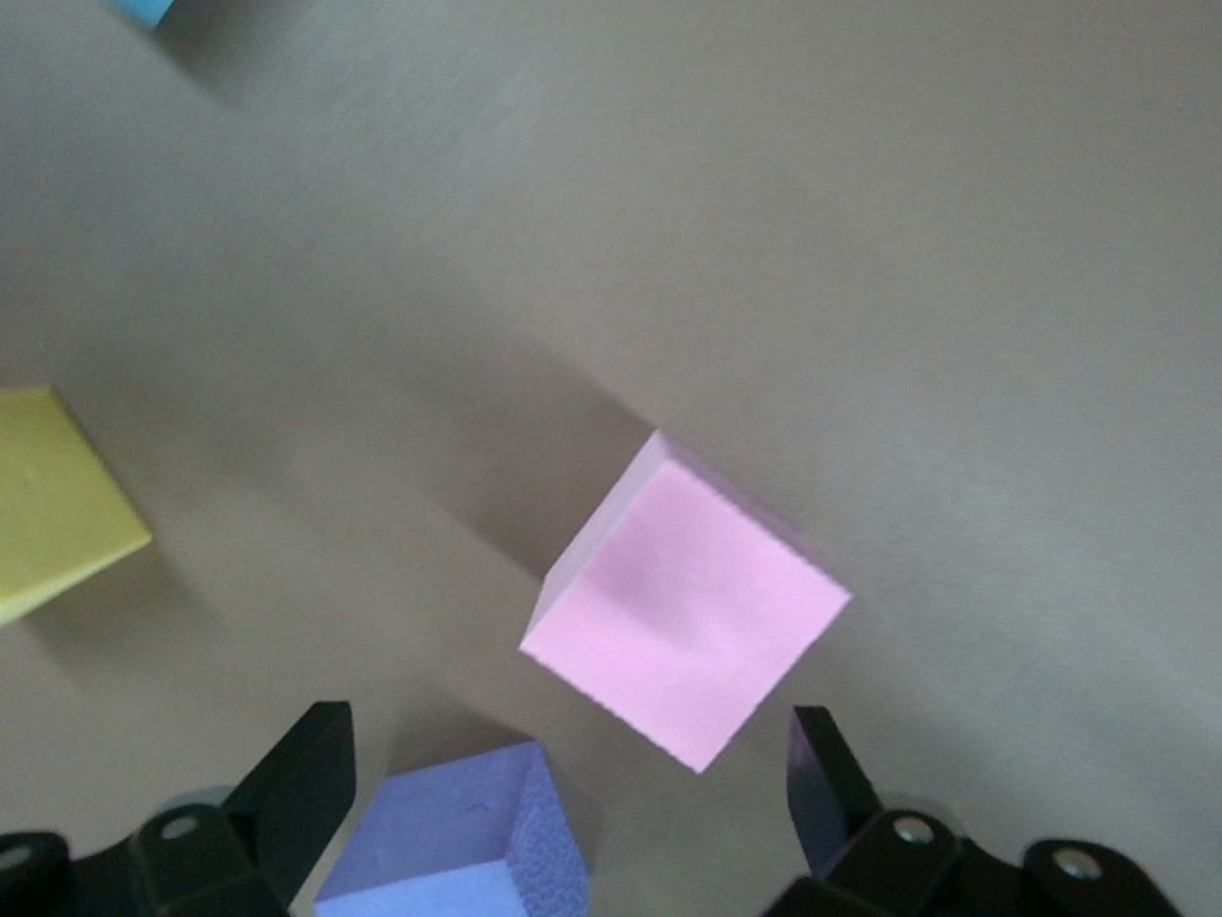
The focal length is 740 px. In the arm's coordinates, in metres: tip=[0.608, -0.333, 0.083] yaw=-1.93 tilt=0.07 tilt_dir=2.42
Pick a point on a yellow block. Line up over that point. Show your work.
Yellow block: at (69, 524)
Where the gripper would land: (580, 686)
Offset right in the image: about -0.159 m
Offset up in the image: about 0.039 m
Image right, in the arm's axes = (cos(yaw), sin(yaw)) = (cos(-1.93), sin(-1.93)) = (-0.352, -0.936)
Image up, in the arm's axes = (-sin(yaw), cos(yaw)) = (0.936, -0.352)
Move = offset right * image right + offset up * image up = -0.159 * (-0.352, -0.936) + 0.039 * (0.936, -0.352) = (0.092, 0.135) m
New position = tip + move = (0.608, -0.333) + (0.092, 0.135) = (0.700, -0.198) m
Length of the move = sqrt(0.092^2 + 0.135^2) = 0.163 m
Lined up to begin with (within 0.02 m)? 0.163 >= 0.02, so no
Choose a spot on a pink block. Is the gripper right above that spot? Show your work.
Pink block: at (676, 610)
Where the gripper would land: (580, 686)
Offset right in the image: about 0.026 m
Offset up in the image: about 0.022 m
Image right, in the arm's axes = (cos(yaw), sin(yaw)) = (cos(-1.93), sin(-1.93)) = (-0.352, -0.936)
Image up, in the arm's axes = (-sin(yaw), cos(yaw)) = (0.936, -0.352)
Move = offset right * image right + offset up * image up = 0.026 * (-0.352, -0.936) + 0.022 * (0.936, -0.352) = (0.011, -0.032) m
New position = tip + move = (0.608, -0.333) + (0.011, -0.032) = (0.619, -0.365) m
Length of the move = sqrt(0.011^2 + (-0.032)^2) = 0.034 m
Lined up (within 0.02 m)? 0.034 >= 0.02, so no
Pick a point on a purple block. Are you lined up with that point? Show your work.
Purple block: at (468, 835)
Where the gripper would land: (580, 686)
Offset right in the image: about -0.036 m
Offset up in the image: about -0.055 m
Image right, in the arm's axes = (cos(yaw), sin(yaw)) = (cos(-1.93), sin(-1.93)) = (-0.352, -0.936)
Image up, in the arm's axes = (-sin(yaw), cos(yaw)) = (0.936, -0.352)
Move = offset right * image right + offset up * image up = -0.036 * (-0.352, -0.936) + (-0.055) * (0.936, -0.352) = (-0.039, 0.053) m
New position = tip + move = (0.608, -0.333) + (-0.039, 0.053) = (0.569, -0.280) m
Length of the move = sqrt((-0.039)^2 + 0.053^2) = 0.066 m
Lined up (within 0.02 m)? 0.066 >= 0.02, so no
